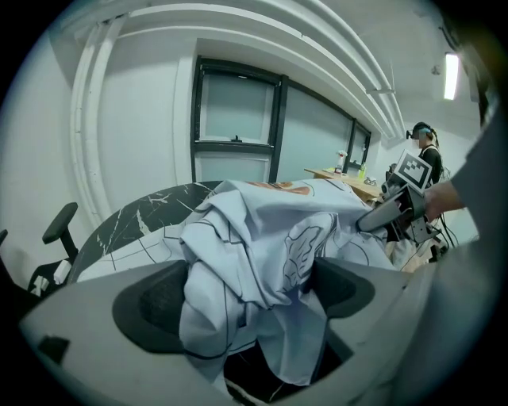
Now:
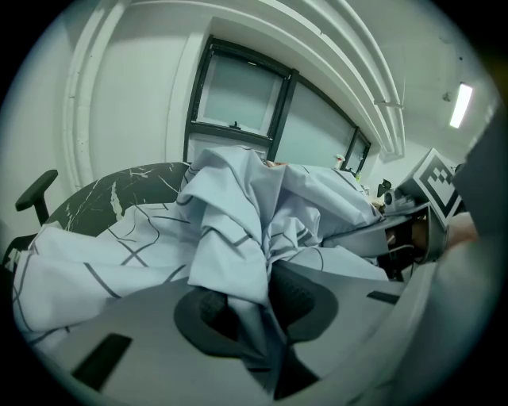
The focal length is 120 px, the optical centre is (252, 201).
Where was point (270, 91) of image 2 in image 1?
[264, 100]
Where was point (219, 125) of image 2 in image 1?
[221, 141]
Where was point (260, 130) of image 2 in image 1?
[261, 139]
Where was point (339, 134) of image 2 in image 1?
[337, 129]
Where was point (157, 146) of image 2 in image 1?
[167, 169]
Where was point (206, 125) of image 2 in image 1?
[209, 143]
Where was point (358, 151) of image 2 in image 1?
[359, 142]
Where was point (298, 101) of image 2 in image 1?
[293, 104]
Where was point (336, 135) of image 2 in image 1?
[335, 131]
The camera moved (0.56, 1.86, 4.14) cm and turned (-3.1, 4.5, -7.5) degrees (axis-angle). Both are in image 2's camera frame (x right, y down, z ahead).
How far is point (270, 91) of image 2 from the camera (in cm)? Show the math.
In image 1: (264, 100)
Lens distortion: too large to triangulate
Estimated depth ≈ 99.1 cm
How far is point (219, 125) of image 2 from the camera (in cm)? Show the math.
In image 1: (221, 141)
Lens distortion: too large to triangulate
Estimated depth ≈ 99.6 cm
